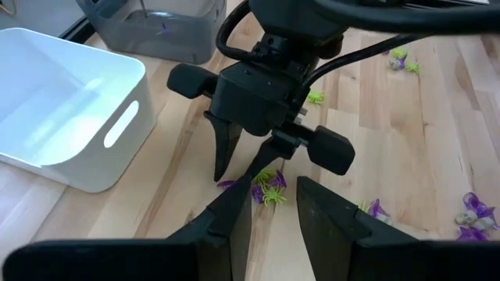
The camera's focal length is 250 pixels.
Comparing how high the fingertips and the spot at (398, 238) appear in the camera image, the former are higher.
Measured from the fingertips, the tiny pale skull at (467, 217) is 11.2 inches away.
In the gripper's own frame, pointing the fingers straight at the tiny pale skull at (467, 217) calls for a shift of 8.8 inches to the right and 4.5 inches down.
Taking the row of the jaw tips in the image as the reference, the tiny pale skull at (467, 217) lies below it.
